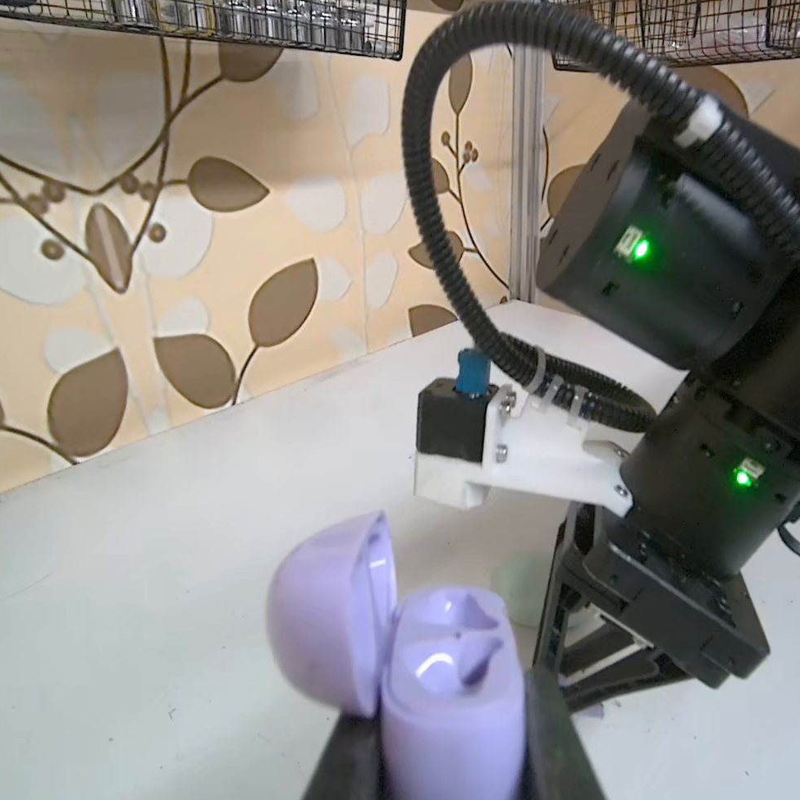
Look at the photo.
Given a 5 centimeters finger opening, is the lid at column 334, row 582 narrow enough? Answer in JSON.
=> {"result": true}
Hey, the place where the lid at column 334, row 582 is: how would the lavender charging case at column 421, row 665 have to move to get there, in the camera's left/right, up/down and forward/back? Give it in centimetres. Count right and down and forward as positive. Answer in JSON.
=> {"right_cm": -1.3, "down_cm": -1.1, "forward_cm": 0.1}
